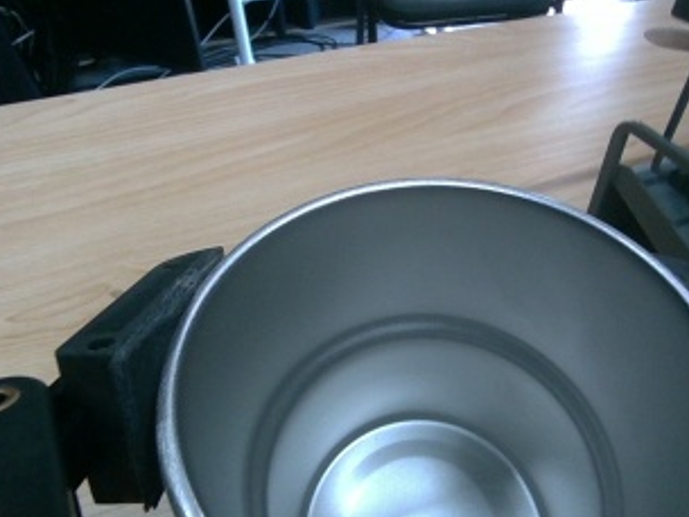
**Question:** What depth does the camera see the spot at x=631, y=25 at? Answer in a sentence.
**Answer:** The z-distance from the camera to the spot at x=631, y=25 is 0.383 metres.

**Question:** What distance is the steel cup @ x=455, y=364 from the camera at? Answer in a sentence. Not visible? Then just say "unknown".
**Answer:** Measured from the camera, the steel cup @ x=455, y=364 is 0.095 metres away.

**Question:** So how far away from us is the spot at x=507, y=143 in this picture? Answer in a sentence.
**Answer:** From the viewpoint of this photo, the spot at x=507, y=143 is 0.267 metres away.

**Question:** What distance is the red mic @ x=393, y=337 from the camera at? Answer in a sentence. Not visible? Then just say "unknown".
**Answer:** unknown

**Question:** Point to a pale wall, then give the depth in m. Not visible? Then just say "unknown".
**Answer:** unknown

